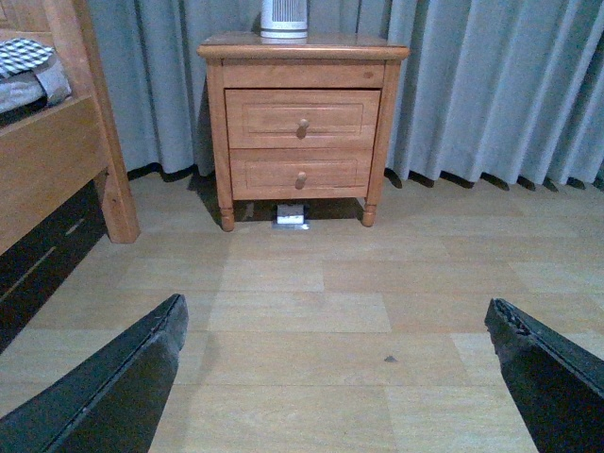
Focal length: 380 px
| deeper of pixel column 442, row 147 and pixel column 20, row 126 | pixel column 442, row 147 |
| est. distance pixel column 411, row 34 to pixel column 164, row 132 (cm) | 79.4 |
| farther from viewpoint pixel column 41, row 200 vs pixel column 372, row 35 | pixel column 372, row 35 |
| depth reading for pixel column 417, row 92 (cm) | 113.8 |
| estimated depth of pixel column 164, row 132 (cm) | 117.6 |
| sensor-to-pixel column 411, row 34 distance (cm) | 106.9 |
